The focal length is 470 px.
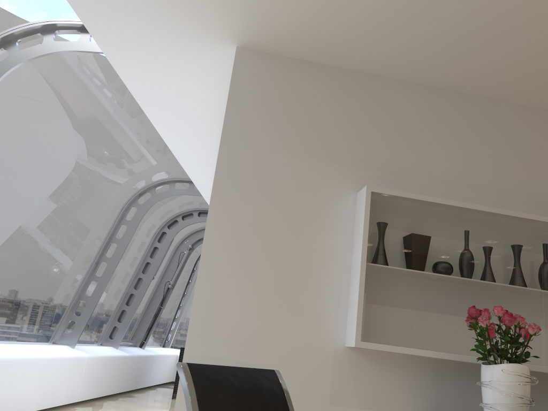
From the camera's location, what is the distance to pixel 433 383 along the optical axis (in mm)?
2722

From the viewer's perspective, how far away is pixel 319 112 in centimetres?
307

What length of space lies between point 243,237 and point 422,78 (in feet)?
5.33

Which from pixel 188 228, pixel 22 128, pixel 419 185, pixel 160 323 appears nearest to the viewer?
pixel 419 185

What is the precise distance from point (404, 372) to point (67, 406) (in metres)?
5.11

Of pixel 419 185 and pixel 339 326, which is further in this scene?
pixel 419 185

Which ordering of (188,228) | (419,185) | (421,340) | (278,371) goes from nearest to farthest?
(278,371) < (421,340) < (419,185) < (188,228)

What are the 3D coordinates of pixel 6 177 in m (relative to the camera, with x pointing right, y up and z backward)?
(-2.55, 0.27, -4.51)

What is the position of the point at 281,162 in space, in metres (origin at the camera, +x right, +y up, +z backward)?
(0.04, 0.27, -2.94)

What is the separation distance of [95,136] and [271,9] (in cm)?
330

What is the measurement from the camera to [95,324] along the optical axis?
7484mm

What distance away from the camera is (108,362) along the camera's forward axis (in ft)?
23.2

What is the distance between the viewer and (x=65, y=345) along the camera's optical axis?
6365 mm

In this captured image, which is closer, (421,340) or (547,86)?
(421,340)

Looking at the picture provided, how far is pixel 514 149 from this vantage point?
3.23m

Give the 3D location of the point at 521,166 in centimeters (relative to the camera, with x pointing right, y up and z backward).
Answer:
(167, 27, -320)

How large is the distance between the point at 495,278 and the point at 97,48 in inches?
127

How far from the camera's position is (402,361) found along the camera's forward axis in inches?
107

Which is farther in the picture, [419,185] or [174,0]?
[419,185]

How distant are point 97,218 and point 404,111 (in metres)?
4.60

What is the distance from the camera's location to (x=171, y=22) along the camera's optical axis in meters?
2.95

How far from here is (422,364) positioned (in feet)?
9.00

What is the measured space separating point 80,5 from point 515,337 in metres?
3.09
